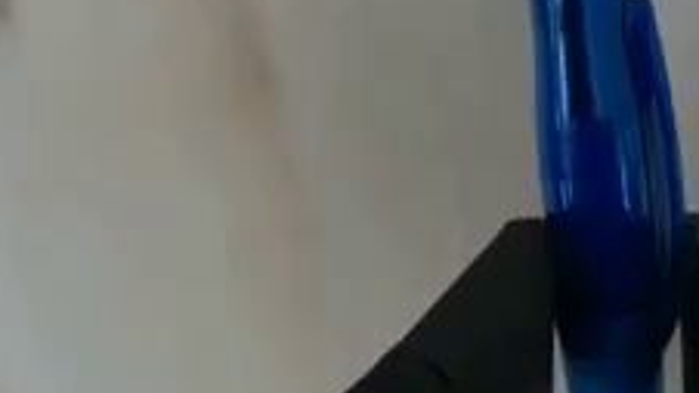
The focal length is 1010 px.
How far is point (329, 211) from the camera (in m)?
0.126
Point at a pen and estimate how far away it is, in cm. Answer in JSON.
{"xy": [613, 196], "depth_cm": 9.7}
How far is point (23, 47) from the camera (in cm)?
12.7
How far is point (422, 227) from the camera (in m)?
0.126
